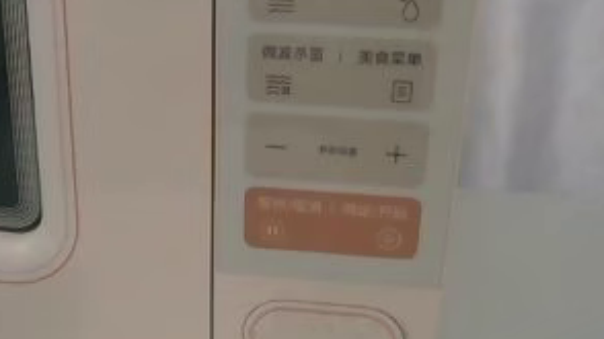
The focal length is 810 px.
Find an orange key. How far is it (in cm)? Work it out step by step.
Position in the image: (333, 224)
Edges: (246, 217), (418, 228)
Apparent size = √((418 − 246)² + (228 − 217)²) = 172 px
Real size ≈ 5.8 cm
Distance = focal length × real size ÷ apparent size = 810 × 5.8 ÷ 172 = 27.3 cm
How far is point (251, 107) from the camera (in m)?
0.263
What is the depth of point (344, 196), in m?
0.270
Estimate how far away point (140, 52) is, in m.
0.263
